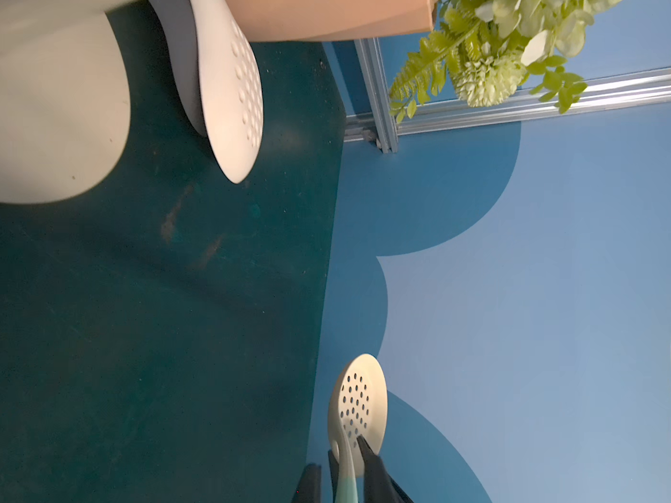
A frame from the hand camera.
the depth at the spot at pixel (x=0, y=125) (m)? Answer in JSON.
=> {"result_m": 0.154}
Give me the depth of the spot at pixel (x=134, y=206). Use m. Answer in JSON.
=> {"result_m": 0.220}
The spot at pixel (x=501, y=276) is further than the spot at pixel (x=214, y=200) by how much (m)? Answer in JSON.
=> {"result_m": 0.206}
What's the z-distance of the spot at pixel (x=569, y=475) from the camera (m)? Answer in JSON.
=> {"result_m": 0.403}
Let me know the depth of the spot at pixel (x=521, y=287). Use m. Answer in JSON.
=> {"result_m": 0.487}
